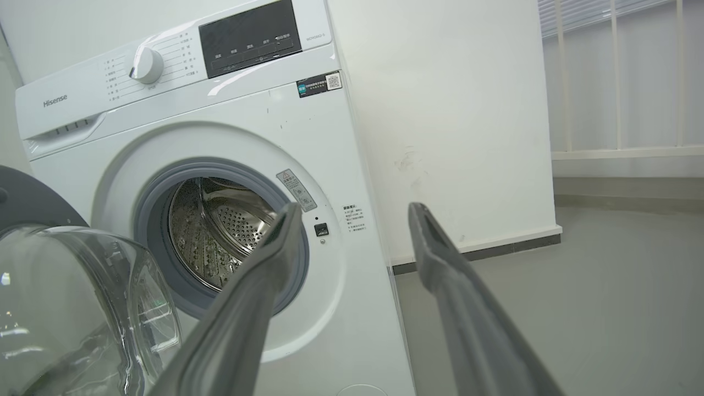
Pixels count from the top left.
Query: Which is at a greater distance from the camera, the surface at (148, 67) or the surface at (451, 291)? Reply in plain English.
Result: In terms of distance to the camera, between the surface at (148, 67) and the surface at (451, 291) the larger belongs to the surface at (148, 67).
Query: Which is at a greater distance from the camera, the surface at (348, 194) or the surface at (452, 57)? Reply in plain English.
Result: In terms of distance to the camera, between the surface at (348, 194) and the surface at (452, 57) the larger belongs to the surface at (452, 57).
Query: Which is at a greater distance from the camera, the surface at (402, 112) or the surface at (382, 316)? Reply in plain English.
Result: In terms of distance to the camera, between the surface at (402, 112) and the surface at (382, 316) the larger belongs to the surface at (402, 112).
